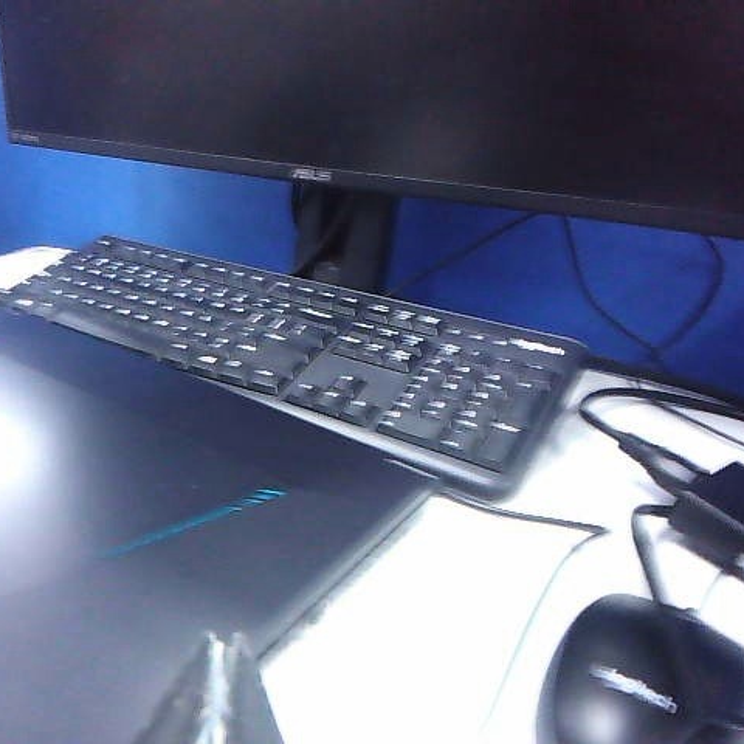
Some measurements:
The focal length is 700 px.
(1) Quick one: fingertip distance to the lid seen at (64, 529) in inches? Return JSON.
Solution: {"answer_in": 8.2}
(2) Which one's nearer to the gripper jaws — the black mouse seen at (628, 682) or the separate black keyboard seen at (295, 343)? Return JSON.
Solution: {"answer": "black mouse"}
